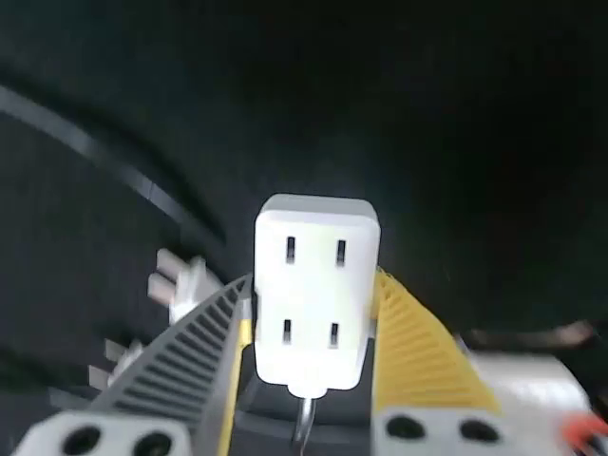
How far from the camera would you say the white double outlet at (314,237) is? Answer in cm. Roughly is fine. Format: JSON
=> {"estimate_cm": 11}
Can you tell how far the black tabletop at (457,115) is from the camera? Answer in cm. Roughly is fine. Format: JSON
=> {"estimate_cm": 16}
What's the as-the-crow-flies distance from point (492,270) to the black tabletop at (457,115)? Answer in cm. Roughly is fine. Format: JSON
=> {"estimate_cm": 8}
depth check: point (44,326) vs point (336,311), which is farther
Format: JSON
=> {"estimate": "point (44,326)"}
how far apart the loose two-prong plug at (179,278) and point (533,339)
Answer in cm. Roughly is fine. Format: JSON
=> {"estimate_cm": 17}
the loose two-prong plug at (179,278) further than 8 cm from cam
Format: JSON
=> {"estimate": true}
